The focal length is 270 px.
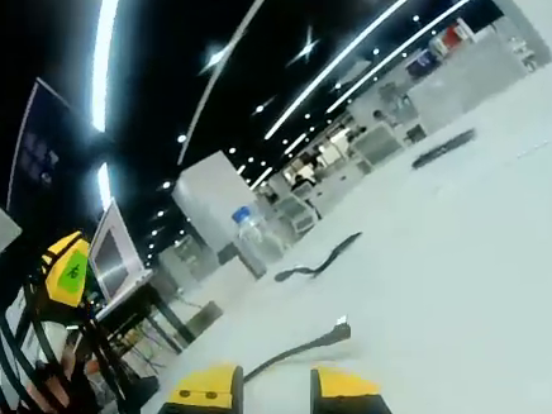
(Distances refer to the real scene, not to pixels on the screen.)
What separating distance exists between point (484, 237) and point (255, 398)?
20.9 centimetres

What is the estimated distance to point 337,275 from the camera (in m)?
0.294

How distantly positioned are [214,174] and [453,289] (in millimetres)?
5011

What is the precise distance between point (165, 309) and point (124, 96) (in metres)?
2.685

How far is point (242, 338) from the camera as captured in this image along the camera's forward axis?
31.6cm

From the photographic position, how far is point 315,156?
5.053 m

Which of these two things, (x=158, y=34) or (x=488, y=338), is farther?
(x=158, y=34)

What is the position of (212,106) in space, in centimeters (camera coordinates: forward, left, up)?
(398.3, 101.1, 160.8)

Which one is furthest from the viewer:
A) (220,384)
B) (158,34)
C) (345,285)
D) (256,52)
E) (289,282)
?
(256,52)

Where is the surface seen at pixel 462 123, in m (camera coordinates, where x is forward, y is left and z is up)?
(0.540, -0.469, 0.230)

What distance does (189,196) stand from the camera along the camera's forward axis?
15.594 ft

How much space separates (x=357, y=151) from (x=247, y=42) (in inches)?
87.09

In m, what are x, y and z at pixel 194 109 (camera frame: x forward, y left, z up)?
(3.601, 1.179, 1.439)

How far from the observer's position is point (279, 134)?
518.5 cm

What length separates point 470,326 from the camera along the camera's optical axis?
9.7 centimetres

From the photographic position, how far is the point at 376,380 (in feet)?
0.366

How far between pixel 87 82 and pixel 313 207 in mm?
2765

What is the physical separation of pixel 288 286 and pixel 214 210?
4.349 m

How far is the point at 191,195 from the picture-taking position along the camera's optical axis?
465.6 cm

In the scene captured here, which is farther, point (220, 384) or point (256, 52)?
point (256, 52)

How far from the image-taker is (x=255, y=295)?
49.0 centimetres

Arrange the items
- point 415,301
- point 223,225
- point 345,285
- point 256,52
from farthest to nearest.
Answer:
1. point 223,225
2. point 256,52
3. point 345,285
4. point 415,301

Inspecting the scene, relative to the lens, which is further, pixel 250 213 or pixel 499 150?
pixel 250 213
